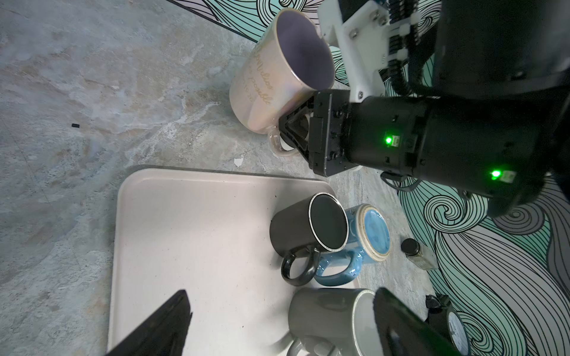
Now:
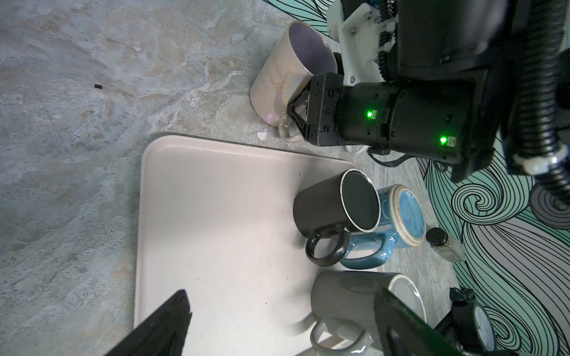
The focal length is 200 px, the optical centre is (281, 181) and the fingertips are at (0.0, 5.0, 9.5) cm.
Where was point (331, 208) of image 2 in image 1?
[303, 229]
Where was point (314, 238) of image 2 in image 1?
[289, 258]
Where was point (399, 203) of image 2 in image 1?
[364, 222]
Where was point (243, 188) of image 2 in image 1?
[219, 214]
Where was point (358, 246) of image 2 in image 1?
[332, 262]
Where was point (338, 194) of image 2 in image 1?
[307, 217]
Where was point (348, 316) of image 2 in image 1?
[323, 334]
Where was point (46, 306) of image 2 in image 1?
[16, 348]
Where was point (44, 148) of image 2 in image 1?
[19, 189]
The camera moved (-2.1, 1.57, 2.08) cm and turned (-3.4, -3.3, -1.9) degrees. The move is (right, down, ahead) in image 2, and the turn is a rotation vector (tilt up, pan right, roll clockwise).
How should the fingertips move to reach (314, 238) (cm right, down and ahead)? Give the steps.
Match in image 1: (289, 258)
Lens distortion: small
Without the rotation = (289, 258) rotated by (3.4, 3.3, 1.9) degrees = (298, 245)
Disparity in x = 298 - 314 = -16 px
Pixels from centre = 298 - 281 = 17 px
Depth = (focal length * move right - pixels from centre * move ahead) / disparity = (200 * (-2.1) - 17 * 2.08) / (-16) = (-420 - 35.36) / (-16) = -455.36 / (-16) = 28.5 cm
Right of the camera ~ 4.7 cm
Down from the camera ~ 7.5 cm
From the fingertips = (right, down, depth) - fingertips = (4.7, 7.5, 28.5) - (0.0, 5.0, 9.5) = (4.7, 2.5, 19.0) cm
Between the fingers? no
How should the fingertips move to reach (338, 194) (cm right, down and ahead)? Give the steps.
Match in image 1: (307, 217)
Lens distortion: small
Without the rotation = (307, 217) rotated by (3.4, 3.3, 1.9) degrees = (318, 206)
Disparity in x = 318 - 338 = -20 px
Pixels from centre = 318 - 281 = 37 px
Depth = (focal length * move right - pixels from centre * move ahead) / disparity = (200 * (-2.1) - 37 * 2.08) / (-20) = (-420 - 76.96) / (-20) = -496.96 / (-20) = 24.8 cm
Right of the camera = (x - centre x) * depth / focal length = (338 - 281) * 24.8 / 200 = 7.1 cm
Down from the camera = (y - centre y) * depth / focal length = (194 - 181) * 24.8 / 200 = 1.6 cm
From the fingertips = (right, down, depth) - fingertips = (7.1, 1.6, 24.8) - (0.0, 5.0, 9.5) = (7.1, -3.4, 15.3) cm
Between the fingers? no
